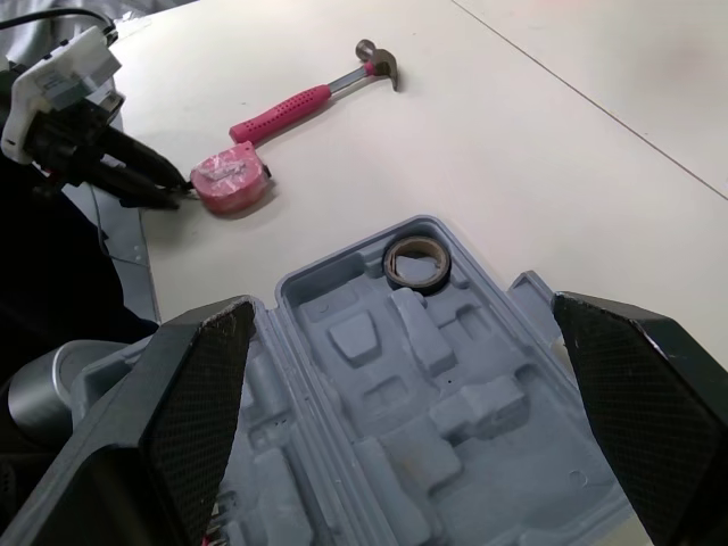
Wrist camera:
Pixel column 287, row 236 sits 33.0 centimeters from the camera.
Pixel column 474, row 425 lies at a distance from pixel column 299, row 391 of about 9.4 centimeters.
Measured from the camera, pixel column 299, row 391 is 24.2 centimeters away.
